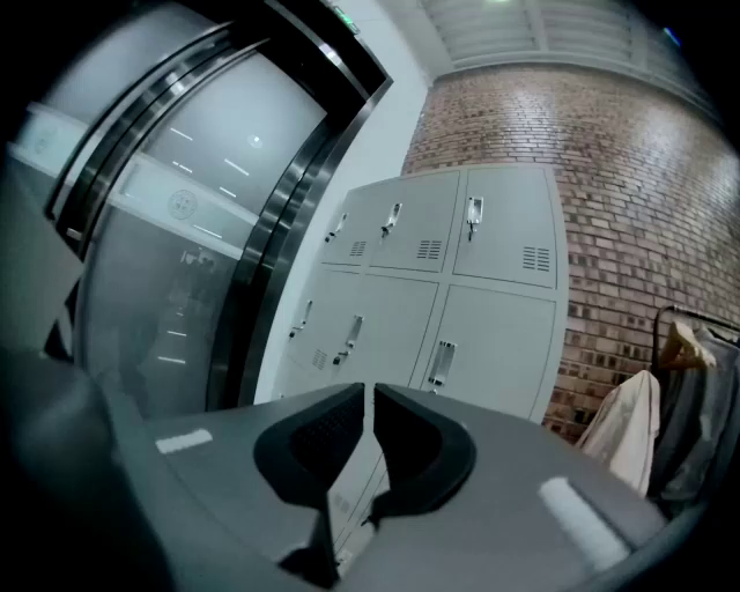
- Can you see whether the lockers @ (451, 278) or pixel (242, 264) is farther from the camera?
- It would be pixel (242, 264).
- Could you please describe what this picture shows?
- A fisheye view past a gripper's dark jaws shows pale grey metal lockers between a glass door and a brick wall, with clothes hanging on a rack at the right.
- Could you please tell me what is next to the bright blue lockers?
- The lockers are pale grey, not blue; they're beside a brick wall and a glass door.
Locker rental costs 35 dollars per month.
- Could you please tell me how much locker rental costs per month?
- Locker rental costs 35 dollars per month.
